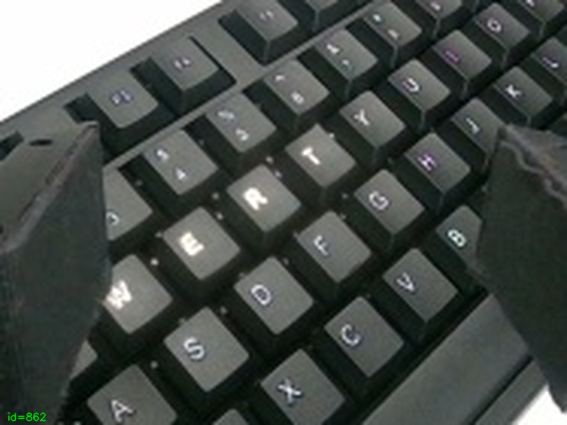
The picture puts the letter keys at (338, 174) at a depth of 15.8 centimeters.
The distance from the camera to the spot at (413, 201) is 16.0 centimeters.
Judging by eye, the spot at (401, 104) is 17.6 centimeters from the camera.
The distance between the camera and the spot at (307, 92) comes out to 16.8 centimeters.
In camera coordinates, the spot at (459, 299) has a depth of 15.2 centimeters.
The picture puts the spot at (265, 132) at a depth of 16.0 centimeters.
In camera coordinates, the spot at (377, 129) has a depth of 16.8 centimeters.
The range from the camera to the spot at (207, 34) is 17.6 centimeters.
